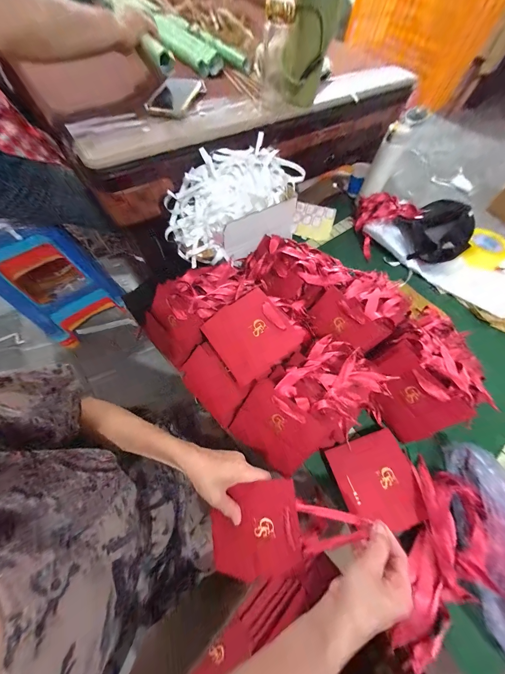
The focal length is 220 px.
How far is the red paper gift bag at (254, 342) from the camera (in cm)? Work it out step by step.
Edges: (221, 361), (283, 312)
Real size ≈ 15.0 cm
Size in pixels = √((283 − 221)² + (361 − 312)²) = 79 px
Distance = focal length × real size ÷ size in pixels = 220 × 15.0 ÷ 79 = 41.8 cm
